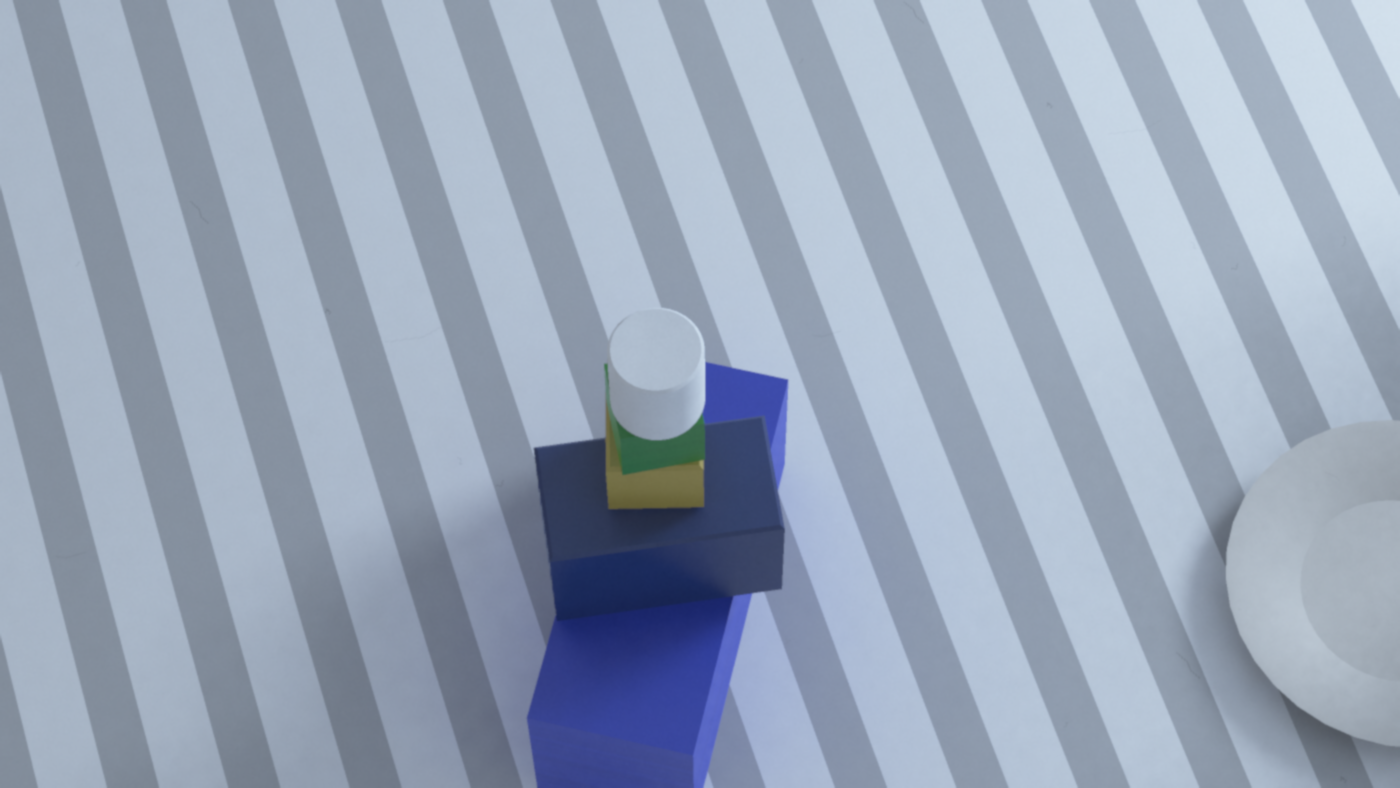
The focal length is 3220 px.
### Check whether the cylinder at x=656, y=373 lies at a greater depth than point x=45, y=692.
A) Yes
B) No
B)

### Check whether point x=583, y=163 lies at a greater depth than point x=758, y=576.
A) No
B) Yes
B)

### Check whether the block at x=662, y=540 lies at a greater depth than point x=389, y=221.
A) Yes
B) No
B)

### Checking: how far is point x=751, y=500 from my camera right now?
A) 1.17 m
B) 2.39 m
A)

### Quick one: depth of point x=50, y=736?
A) 0.19 m
B) 1.28 m
C) 0.68 m
D) 0.36 m
B)

### does the camera sit more than 3 m from point x=690, y=615
A) Yes
B) No
B)

### How far is the cylinder at x=656, y=373 located from the block at x=662, y=540?
A) 0.06 m
B) 0.10 m
B)

